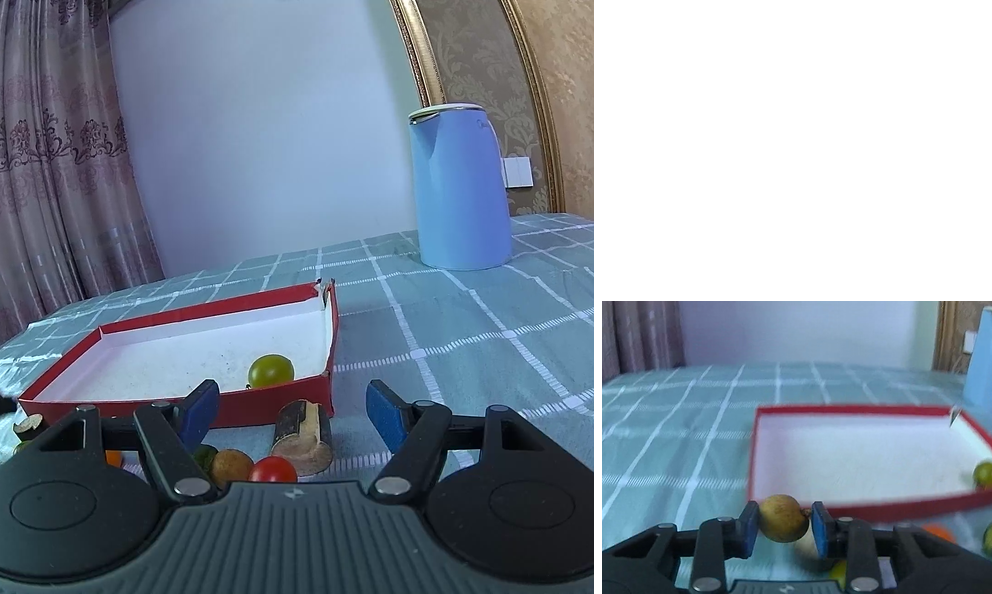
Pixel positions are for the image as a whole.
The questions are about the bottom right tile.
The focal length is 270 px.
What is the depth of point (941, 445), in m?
0.336
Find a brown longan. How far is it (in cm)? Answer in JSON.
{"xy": [783, 518], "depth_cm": 13.8}
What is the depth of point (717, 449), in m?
0.326
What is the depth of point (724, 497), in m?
0.254
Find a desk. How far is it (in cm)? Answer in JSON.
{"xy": [649, 444], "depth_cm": 33.2}
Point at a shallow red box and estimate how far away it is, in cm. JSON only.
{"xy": [880, 514], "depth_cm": 20.7}
